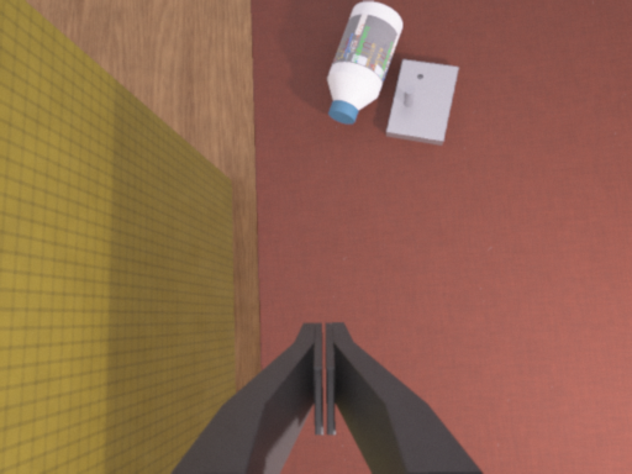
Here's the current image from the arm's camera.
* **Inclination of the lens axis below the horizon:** 77°
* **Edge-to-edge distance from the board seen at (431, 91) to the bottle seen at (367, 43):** 0.014 m
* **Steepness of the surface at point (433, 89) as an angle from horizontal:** 0°
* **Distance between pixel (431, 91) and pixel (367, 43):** 0.089 m
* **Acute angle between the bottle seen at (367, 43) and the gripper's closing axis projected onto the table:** 69°
